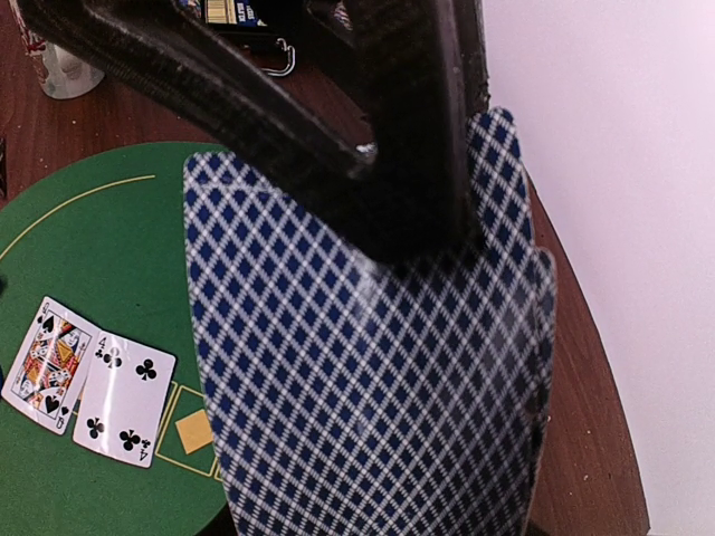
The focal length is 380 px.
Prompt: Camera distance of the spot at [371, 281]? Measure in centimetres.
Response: Its depth is about 5.6 centimetres.

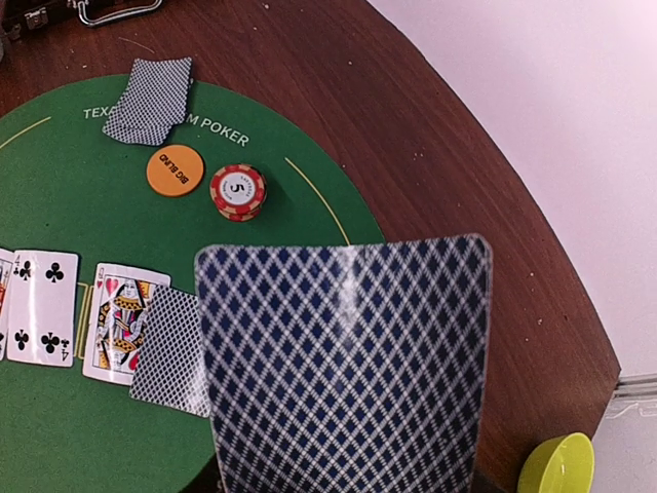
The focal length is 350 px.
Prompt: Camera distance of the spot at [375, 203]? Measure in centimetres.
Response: Its depth is about 32.9 centimetres.

